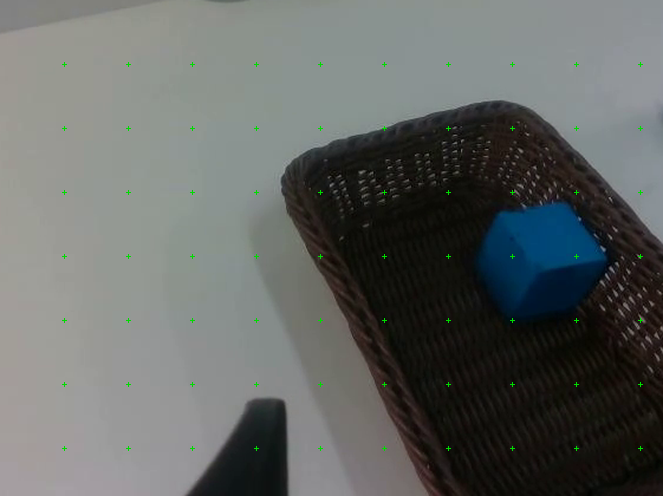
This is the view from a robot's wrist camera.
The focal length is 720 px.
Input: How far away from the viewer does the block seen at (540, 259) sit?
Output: 431mm
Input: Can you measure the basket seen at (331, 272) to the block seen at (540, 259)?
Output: 124mm
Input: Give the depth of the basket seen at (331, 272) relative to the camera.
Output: 424mm
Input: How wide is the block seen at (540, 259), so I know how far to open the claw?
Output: 72mm
